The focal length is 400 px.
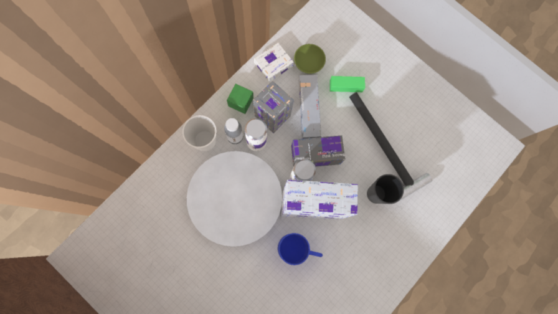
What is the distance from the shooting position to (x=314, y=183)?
2.768ft

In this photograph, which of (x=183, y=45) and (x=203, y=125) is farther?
(x=183, y=45)

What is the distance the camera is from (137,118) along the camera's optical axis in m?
1.391

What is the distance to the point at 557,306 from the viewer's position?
1.720m

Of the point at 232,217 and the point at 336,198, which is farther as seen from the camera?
the point at 232,217

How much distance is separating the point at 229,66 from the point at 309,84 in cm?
73.3

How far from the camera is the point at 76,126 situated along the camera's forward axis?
113.6 centimetres

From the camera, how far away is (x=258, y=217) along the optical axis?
40.74 inches

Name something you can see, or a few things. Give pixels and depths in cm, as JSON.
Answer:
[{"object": "cup", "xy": [385, 190], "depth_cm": 105.4}, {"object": "bowl", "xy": [309, 58], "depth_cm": 113.3}, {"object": "box", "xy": [319, 150], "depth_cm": 101.1}]

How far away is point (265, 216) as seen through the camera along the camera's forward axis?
3.387 ft

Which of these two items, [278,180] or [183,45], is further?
[183,45]

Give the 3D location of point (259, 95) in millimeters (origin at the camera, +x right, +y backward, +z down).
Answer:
(-47, -971, -150)

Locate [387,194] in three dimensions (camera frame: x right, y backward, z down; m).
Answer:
(0.283, -1.045, 0.097)

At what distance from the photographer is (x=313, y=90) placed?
107.9cm

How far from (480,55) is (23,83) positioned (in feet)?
3.659

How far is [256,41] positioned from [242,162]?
2.861 ft

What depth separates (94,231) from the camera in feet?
3.343

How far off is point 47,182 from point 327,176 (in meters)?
0.854
